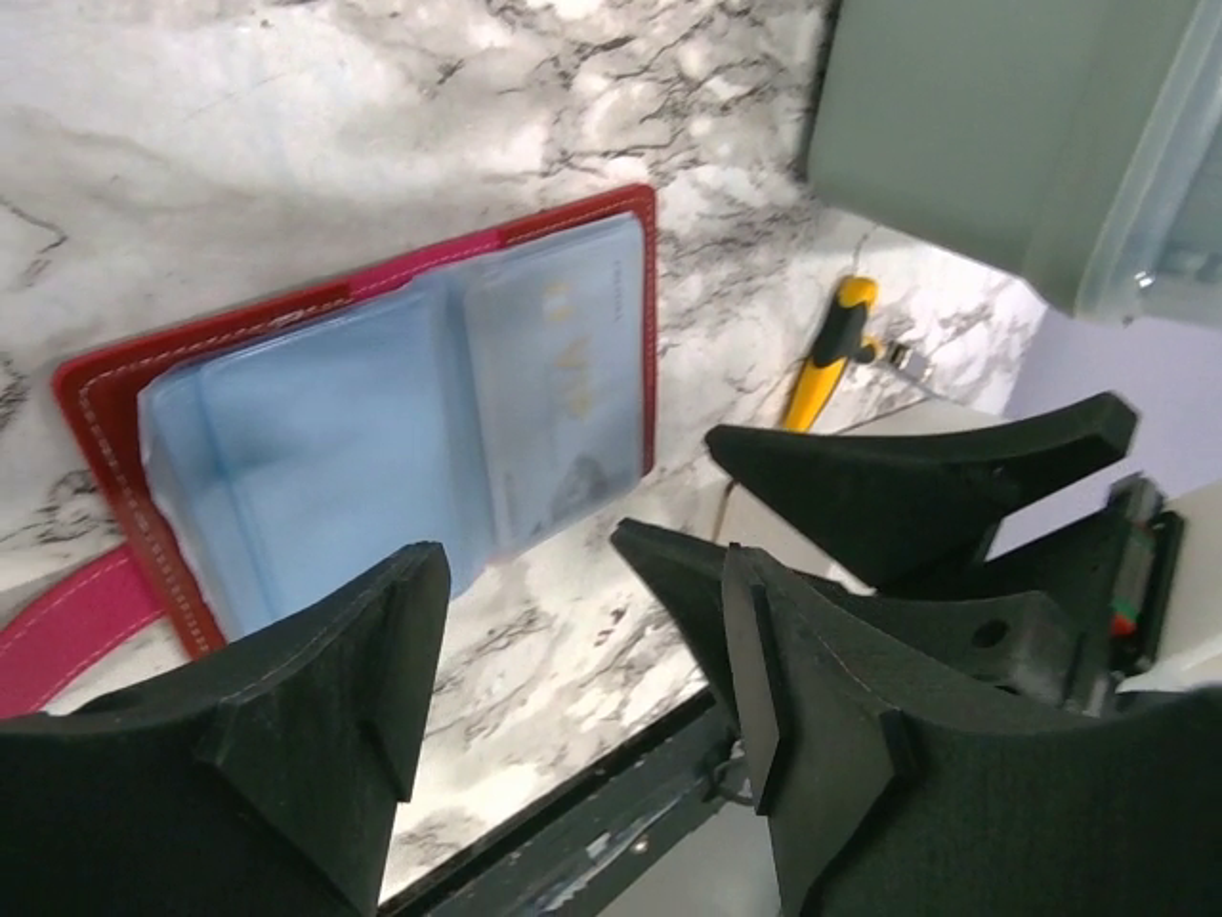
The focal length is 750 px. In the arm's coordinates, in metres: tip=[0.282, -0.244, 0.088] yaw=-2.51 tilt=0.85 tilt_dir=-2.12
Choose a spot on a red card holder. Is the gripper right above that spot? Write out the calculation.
Red card holder: pixel (100, 383)
Spot straight below the gripper: (403, 446)
Error right in the image ≈ -0.055 m
Error up in the image ≈ 0.035 m
Image right, in the arm's axes = (cos(yaw), sin(yaw)) = (cos(-2.51), sin(-2.51)) = (-0.807, -0.590)
Image up, in the arm's axes = (-sin(yaw), cos(yaw)) = (0.590, -0.807)
Move = error right · image right + error up · image up = -0.055 · (-0.807, -0.590) + 0.035 · (0.590, -0.807) = (0.065, 0.004) m
Target = tip + move = (0.282, -0.244) + (0.065, 0.004) = (0.347, -0.240) m
Length of the move = √(0.065² + 0.004²) = 0.065 m
Lined up (within 0.02 m)? 0.065 ≥ 0.02, so no
